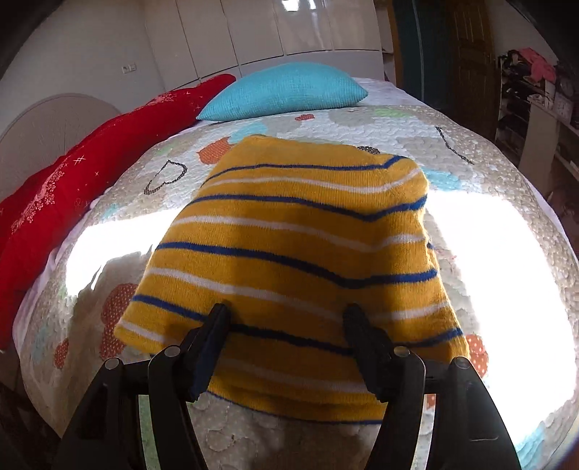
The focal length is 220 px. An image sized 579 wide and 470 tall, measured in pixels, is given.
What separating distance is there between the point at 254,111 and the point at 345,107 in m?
0.23

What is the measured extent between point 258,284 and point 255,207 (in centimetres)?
5.4

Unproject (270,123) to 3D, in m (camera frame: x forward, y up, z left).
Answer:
(0.434, 0.276, 0.033)

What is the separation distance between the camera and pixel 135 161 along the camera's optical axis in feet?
1.79

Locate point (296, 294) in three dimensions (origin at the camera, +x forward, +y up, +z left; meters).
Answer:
(0.106, -0.022, -0.005)

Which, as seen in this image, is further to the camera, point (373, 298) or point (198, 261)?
point (198, 261)

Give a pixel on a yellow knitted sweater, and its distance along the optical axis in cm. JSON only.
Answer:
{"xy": [296, 245], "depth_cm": 11.9}

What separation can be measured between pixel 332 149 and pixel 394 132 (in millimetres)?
224

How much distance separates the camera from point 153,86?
1.51 m

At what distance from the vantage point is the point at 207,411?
0.360 ft

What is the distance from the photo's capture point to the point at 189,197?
0.993ft

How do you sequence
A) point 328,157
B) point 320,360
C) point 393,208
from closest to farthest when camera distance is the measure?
point 320,360, point 393,208, point 328,157

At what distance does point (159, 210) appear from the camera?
306 millimetres

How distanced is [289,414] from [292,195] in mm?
132

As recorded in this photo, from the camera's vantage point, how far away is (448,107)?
189.2cm

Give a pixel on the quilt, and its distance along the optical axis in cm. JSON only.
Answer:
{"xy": [362, 127], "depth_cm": 34.0}

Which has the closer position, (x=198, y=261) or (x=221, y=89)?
(x=198, y=261)

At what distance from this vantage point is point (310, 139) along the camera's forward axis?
35.0cm

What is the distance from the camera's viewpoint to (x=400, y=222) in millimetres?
109
